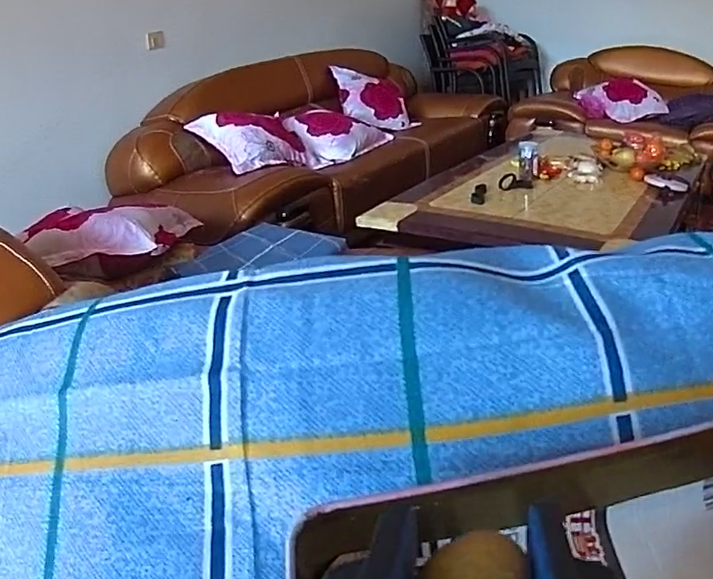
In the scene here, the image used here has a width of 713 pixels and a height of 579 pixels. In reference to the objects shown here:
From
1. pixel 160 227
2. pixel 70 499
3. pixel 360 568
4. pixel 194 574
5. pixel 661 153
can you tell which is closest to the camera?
pixel 360 568

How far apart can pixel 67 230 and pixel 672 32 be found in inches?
149.52

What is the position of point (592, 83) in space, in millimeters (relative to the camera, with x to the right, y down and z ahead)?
(1440, -1400, 3144)

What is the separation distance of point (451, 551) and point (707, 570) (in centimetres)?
11.2

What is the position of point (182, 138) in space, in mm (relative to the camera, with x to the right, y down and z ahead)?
(-741, -640, 2153)

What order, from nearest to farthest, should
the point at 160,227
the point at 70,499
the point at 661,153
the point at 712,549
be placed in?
the point at 712,549, the point at 70,499, the point at 160,227, the point at 661,153

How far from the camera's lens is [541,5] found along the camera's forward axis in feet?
11.602

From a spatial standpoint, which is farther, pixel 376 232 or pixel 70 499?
pixel 376 232

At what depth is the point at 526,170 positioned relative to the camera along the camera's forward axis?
157.0 centimetres

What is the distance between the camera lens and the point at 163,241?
4.226ft

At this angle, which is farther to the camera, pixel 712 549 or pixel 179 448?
pixel 179 448

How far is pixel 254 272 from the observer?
9.93 inches

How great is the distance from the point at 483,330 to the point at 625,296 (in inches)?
2.67

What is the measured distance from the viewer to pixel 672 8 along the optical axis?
9.917 ft

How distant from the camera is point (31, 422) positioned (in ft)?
0.714

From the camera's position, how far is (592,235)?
1185mm

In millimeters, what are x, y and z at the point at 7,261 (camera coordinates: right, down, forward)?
(-650, -79, 861)

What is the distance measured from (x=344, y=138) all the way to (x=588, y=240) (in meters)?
1.420

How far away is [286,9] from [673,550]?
330.3 cm

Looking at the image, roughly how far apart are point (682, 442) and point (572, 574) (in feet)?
0.302

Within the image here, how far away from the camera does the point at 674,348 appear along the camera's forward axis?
0.196 m

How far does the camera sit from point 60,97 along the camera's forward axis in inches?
78.45
